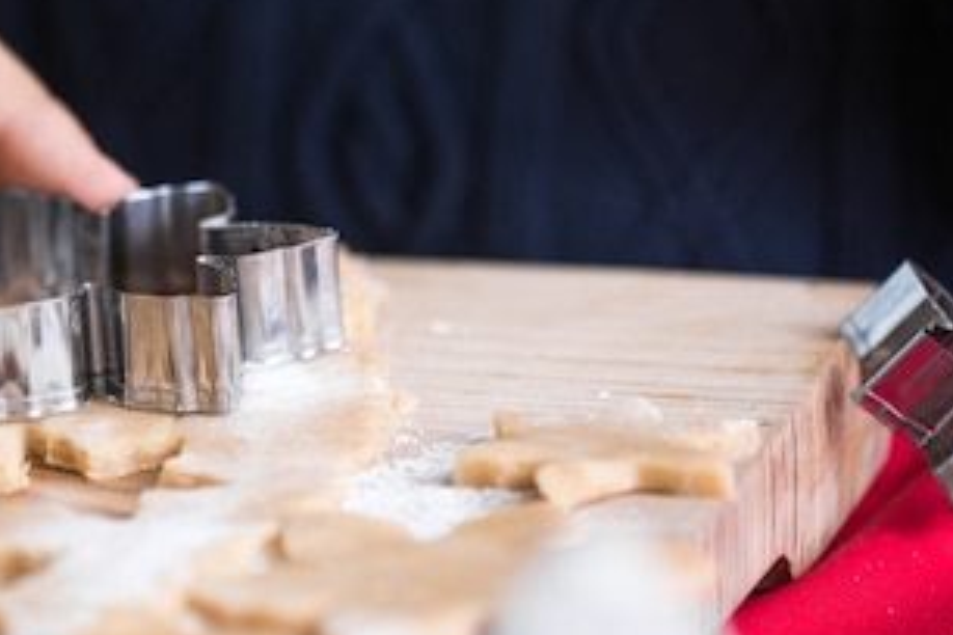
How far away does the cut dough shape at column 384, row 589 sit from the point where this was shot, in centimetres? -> Around 54.1 cm.
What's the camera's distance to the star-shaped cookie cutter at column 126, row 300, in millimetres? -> Around 641 mm.
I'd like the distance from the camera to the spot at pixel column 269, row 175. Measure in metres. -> Around 0.891 m.
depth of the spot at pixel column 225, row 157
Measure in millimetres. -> Around 898 mm.
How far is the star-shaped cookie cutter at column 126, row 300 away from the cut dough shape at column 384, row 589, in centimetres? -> Around 11.5 cm.
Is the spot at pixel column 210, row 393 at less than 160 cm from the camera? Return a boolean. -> True
